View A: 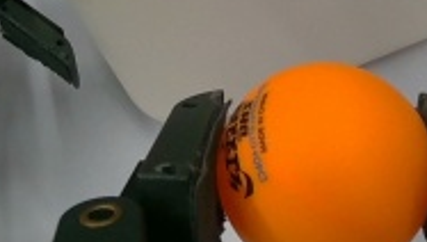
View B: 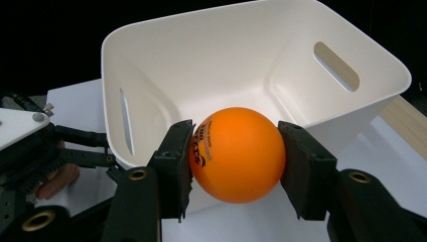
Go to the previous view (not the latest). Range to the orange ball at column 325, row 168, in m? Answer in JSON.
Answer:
{"estimate_m": 0.073}
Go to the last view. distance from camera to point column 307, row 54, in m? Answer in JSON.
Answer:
{"estimate_m": 0.304}
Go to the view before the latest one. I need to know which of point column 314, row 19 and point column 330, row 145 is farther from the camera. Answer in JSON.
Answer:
{"estimate": "point column 314, row 19"}
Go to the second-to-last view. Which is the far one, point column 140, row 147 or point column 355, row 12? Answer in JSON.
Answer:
{"estimate": "point column 140, row 147"}
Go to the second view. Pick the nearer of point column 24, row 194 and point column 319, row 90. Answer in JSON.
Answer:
{"estimate": "point column 24, row 194"}
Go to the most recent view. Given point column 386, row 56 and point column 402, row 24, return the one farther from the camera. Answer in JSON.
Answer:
{"estimate": "point column 402, row 24"}
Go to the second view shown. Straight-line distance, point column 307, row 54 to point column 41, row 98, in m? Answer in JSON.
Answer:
{"estimate_m": 1.203}
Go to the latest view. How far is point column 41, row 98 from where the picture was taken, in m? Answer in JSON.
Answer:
{"estimate_m": 1.039}
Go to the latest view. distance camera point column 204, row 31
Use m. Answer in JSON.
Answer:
{"estimate_m": 0.275}
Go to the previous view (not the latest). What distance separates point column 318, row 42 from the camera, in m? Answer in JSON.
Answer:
{"estimate_m": 0.219}
